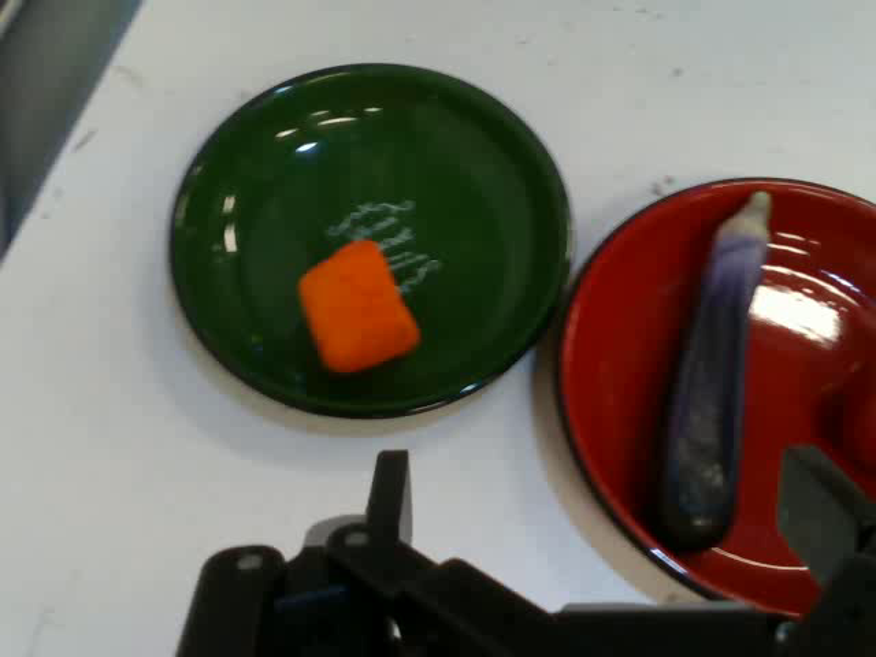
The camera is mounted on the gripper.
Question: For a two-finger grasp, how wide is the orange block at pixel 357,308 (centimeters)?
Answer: The orange block at pixel 357,308: about 5.0 centimeters.

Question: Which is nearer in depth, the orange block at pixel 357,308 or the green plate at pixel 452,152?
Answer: That's the orange block.

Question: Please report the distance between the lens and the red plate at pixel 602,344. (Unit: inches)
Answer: Around 18.2 inches.

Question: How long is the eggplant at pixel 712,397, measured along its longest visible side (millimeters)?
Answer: Roughly 186 millimeters.

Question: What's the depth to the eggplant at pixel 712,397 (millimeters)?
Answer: 425 millimeters or so.

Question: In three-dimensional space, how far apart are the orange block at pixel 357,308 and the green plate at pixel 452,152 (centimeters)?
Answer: Best guess: 14.6 centimeters.

